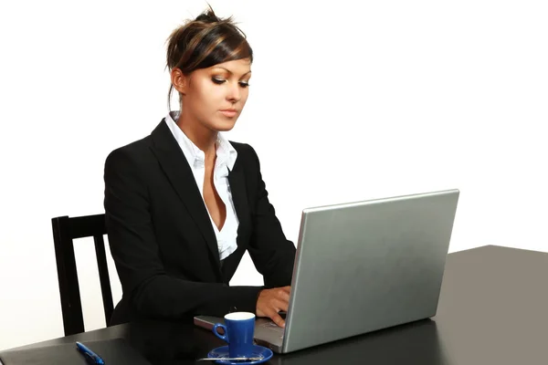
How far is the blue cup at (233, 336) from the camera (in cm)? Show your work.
Edge pixels: (233, 312), (233, 357)
Physical size ≈ 7.6 cm
Apparent size = 357 - 312 = 45 px
Focal length ≈ 1240 px
Distance = focal length × physical size / apparent size = 1240 × 7.6 / 45 = 209.4 cm
